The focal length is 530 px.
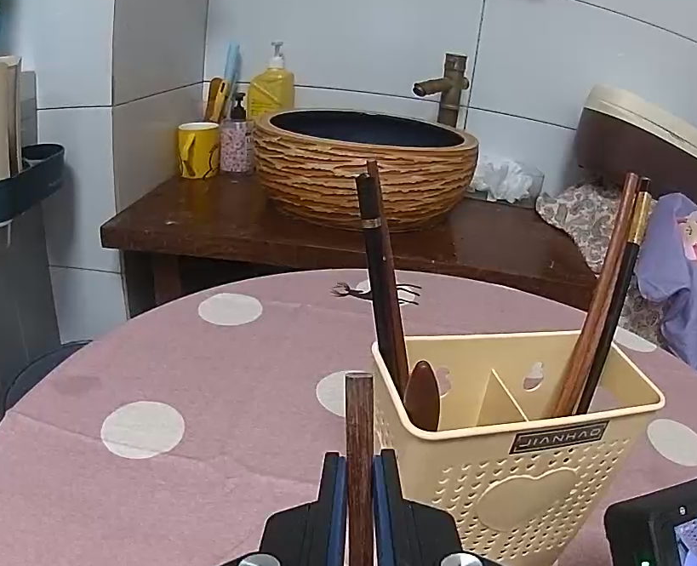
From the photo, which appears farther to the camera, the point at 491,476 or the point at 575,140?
the point at 575,140

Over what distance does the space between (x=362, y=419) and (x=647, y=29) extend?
1206 millimetres

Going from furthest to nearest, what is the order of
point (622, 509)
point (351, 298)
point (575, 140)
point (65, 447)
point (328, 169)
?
point (575, 140) → point (328, 169) → point (351, 298) → point (65, 447) → point (622, 509)

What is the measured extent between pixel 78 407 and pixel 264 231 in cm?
43.5

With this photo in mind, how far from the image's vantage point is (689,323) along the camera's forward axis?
2.161 feet

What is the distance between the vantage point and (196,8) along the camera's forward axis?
955 mm

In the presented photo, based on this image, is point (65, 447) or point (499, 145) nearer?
point (65, 447)

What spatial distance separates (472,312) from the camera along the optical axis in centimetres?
60.8

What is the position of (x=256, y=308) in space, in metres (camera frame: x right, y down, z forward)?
(-0.101, 0.027, 0.571)

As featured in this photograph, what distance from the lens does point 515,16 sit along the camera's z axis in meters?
0.97

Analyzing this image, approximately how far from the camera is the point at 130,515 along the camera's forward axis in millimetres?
305

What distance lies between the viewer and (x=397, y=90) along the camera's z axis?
1068mm

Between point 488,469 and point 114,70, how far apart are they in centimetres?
78.6

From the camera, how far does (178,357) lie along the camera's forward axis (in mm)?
474

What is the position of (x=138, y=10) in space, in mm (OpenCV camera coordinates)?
(-349, -462, 738)

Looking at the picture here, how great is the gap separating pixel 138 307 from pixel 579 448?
862 millimetres

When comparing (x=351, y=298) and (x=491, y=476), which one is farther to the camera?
(x=351, y=298)

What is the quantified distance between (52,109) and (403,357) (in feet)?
2.61

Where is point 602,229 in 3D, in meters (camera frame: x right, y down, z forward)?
(0.467, -0.107, 0.884)

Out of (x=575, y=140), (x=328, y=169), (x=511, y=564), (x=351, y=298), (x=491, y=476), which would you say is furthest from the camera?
(x=575, y=140)

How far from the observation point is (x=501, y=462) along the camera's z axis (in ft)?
0.69

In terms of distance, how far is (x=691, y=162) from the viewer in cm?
82.3

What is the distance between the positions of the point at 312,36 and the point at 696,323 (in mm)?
915
